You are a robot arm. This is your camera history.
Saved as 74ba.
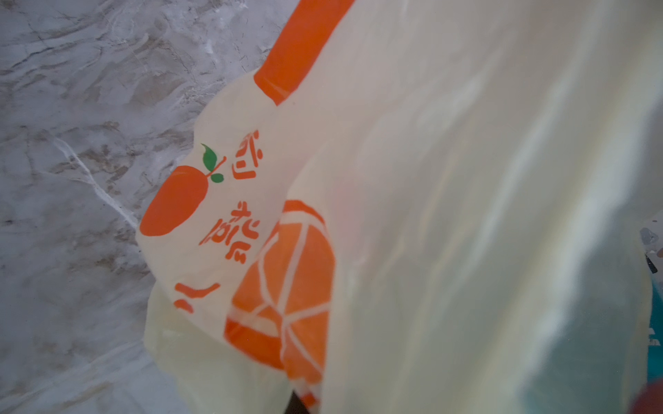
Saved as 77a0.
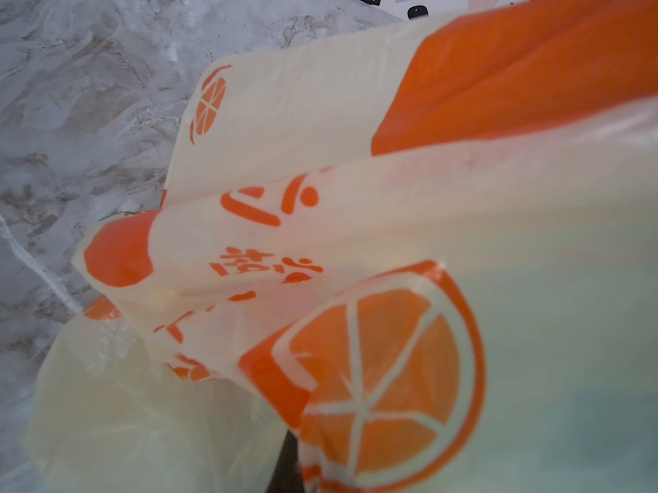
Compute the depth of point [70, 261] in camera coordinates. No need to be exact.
Roughly 0.19 meters from the viewpoint.
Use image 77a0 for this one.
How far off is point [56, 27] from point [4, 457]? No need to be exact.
The distance is about 0.30 meters.
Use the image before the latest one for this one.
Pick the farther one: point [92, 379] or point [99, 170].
It would be point [99, 170].
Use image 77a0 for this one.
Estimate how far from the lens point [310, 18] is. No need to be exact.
0.35 meters or so.
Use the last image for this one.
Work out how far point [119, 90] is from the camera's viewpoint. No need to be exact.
I'd estimate 0.24 meters.
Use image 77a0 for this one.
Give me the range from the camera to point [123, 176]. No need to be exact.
It's about 0.22 meters away.
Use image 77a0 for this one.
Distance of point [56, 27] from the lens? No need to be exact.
The depth is 0.23 meters.
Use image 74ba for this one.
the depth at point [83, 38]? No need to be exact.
Roughly 0.24 meters.
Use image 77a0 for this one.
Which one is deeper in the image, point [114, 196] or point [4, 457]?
It's point [114, 196].
